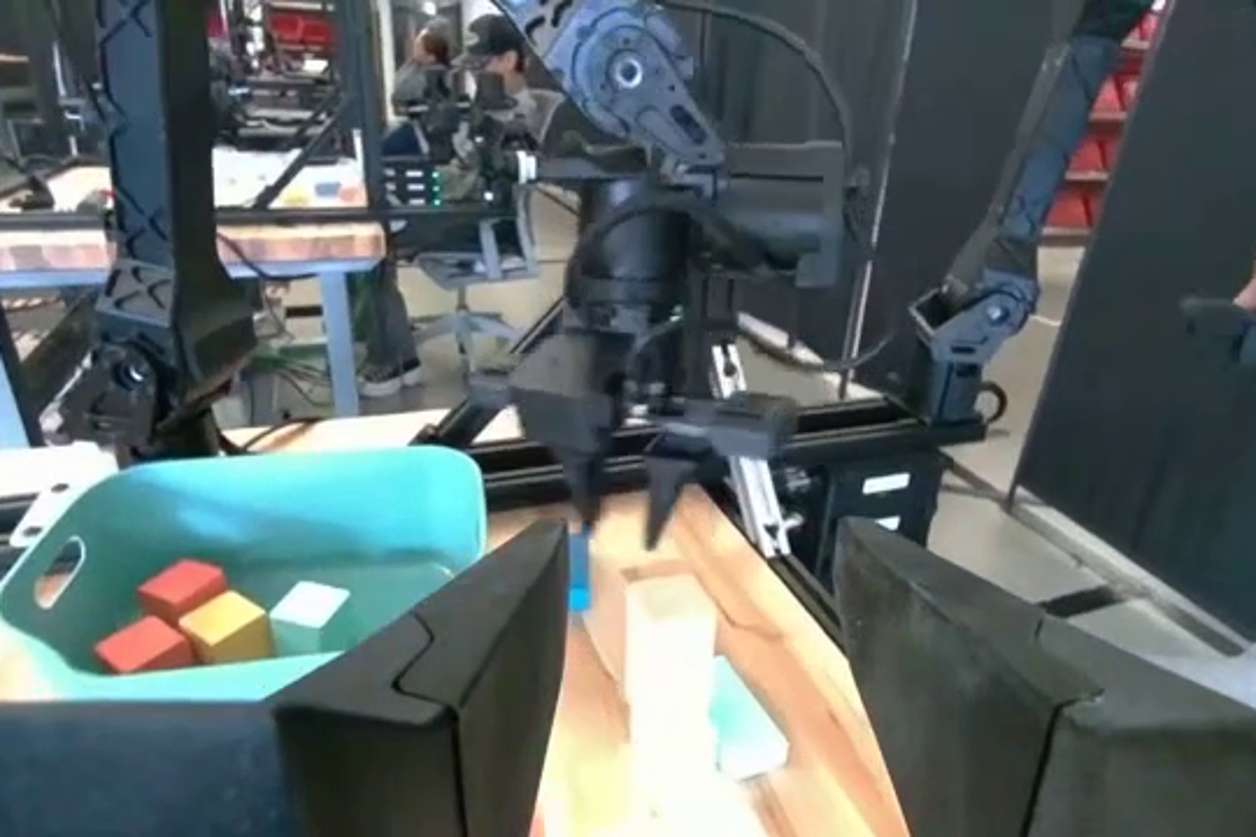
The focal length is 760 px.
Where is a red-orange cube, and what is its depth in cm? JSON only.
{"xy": [189, 582], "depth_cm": 40.0}
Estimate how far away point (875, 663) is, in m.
0.092
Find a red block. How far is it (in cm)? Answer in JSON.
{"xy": [150, 647], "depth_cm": 35.7}
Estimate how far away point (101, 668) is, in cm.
36.0
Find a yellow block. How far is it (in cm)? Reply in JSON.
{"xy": [226, 628], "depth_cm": 37.1}
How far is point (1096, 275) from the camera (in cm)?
204.2
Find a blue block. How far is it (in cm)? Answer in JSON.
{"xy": [754, 742], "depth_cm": 34.8}
